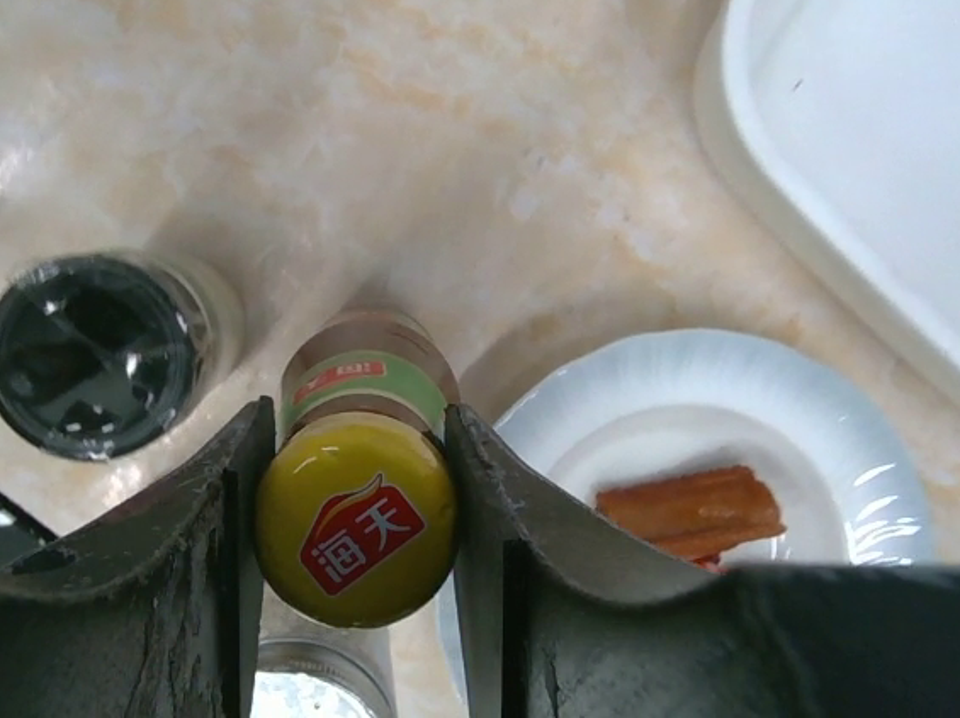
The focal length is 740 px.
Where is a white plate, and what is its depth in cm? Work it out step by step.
Location: (678, 403)
Endpoints: (555, 371), (928, 524)
Apparent span = sqrt((928 - 555)^2 + (524 - 371)^2) = 403 px
Actual span ≈ 17.2 cm
Depth = focal length * actual span / apparent span = 740 * 17.2 / 403 = 31.6 cm
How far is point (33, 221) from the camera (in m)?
0.32
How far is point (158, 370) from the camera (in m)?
0.21
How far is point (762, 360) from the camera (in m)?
0.30
